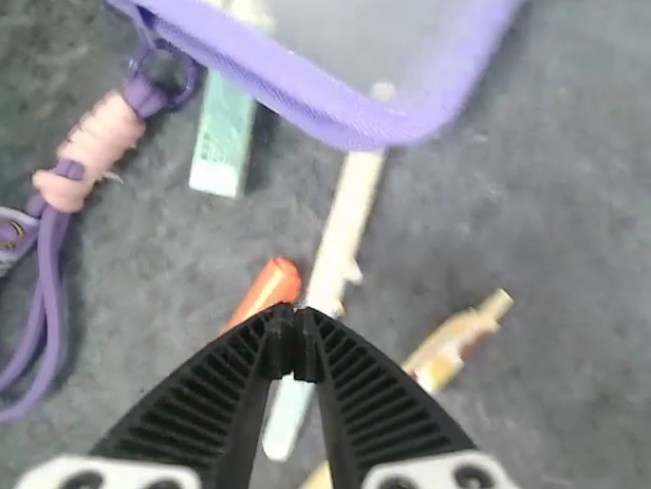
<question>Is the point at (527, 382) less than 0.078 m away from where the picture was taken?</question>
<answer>no</answer>
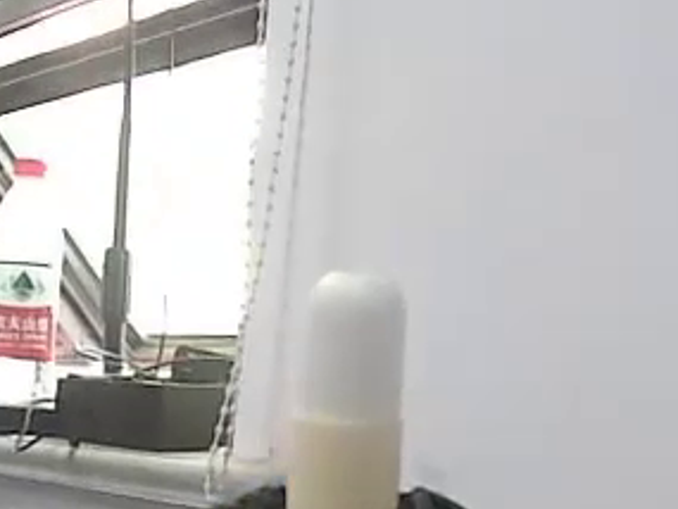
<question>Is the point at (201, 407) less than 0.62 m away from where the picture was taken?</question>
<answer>no</answer>
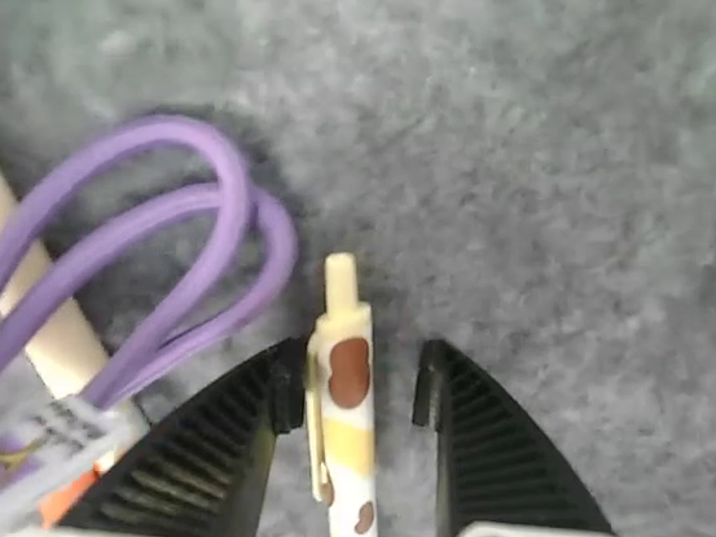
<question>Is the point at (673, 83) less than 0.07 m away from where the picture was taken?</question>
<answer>no</answer>
